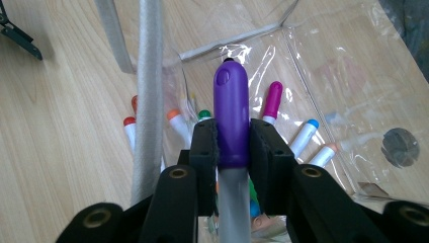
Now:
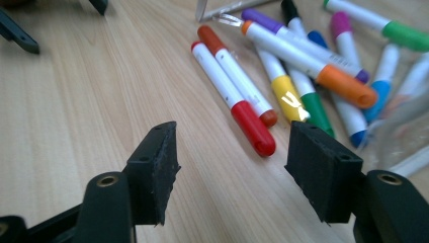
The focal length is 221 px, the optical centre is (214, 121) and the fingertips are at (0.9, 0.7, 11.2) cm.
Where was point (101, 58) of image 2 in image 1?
[44, 122]
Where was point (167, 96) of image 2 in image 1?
[101, 171]
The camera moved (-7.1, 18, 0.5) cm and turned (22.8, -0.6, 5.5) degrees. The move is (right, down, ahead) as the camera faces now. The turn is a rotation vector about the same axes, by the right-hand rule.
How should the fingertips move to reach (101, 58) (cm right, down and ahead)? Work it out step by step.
Same point in image 1: (44, 122)
Lens distortion: small
Without the rotation = (44, 122) rotated by (-22.8, 0.6, -5.5) degrees = (36, 233)
Parallax in y = 233 - 58 = 175 px
Pixels from centre = 233 - 121 = 112 px
Depth = (focal length · move down - pixels from centre · move ahead) / parallax = (221 · 18 - 112 · 0.5) / 175 = (3978 - 56) / 175 = 3922 / 175 = 22.4 cm
Right of the camera = (x - centre x) · depth / focal length = (101 - 214) · 22.4 / 221 = -11.5 cm
Down from the camera = (y - centre y) · depth / focal length = (58 - 121) · 22.4 / 221 = -6.4 cm
From the fingertips = (right, down, depth) - fingertips = (-11.5, -6.4, 22.4) - (0.9, 0.7, 11.2) = (-12.4, -7.1, 11.2) cm
Between the fingers? no
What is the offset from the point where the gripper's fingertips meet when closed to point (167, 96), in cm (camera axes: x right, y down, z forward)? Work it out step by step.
Same point in image 1: (101, 171)
Lens distortion: small
Without the rotation = (101, 171) rotated by (-22.8, 0.6, -5.5) degrees = (92, 292)
Parallax in y = 292 - 96 = 196 px
Pixels from centre = 292 - 121 = 171 px
Depth = (focal length · move down - pixels from centre · move ahead) / parallax = (221 · 18 - 171 · 0.5) / 196 = (3978 - 85.5) / 196 = 3892.5 / 196 = 19.9 cm
Right of the camera = (x - centre x) · depth / focal length = (167 - 214) · 19.9 / 221 = -4.2 cm
Down from the camera = (y - centre y) · depth / focal length = (96 - 121) · 19.9 / 221 = -2.3 cm
From the fingertips = (right, down, depth) - fingertips = (-4.2, -2.3, 19.9) - (0.9, 0.7, 11.2) = (-5.1, -3.0, 8.7) cm
Between the fingers? no
